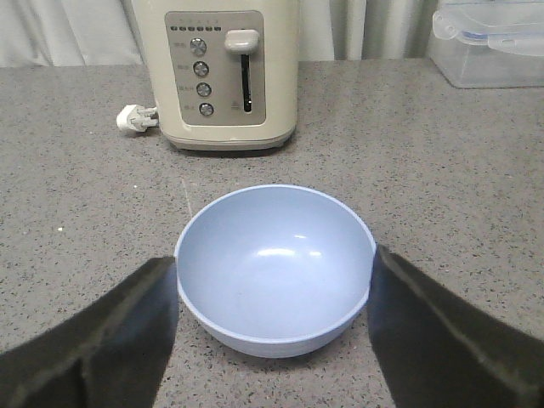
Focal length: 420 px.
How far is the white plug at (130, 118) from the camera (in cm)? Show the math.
True span ≈ 3.6 cm
Edge pixels: (116, 118), (150, 118)
Apparent span = 150 - 116 = 34 px
Depth = focal length * true span / apparent span = 420 * 3.6 / 34 = 44.5 cm
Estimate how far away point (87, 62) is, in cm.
64.0
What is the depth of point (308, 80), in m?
0.591
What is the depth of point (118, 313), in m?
0.081
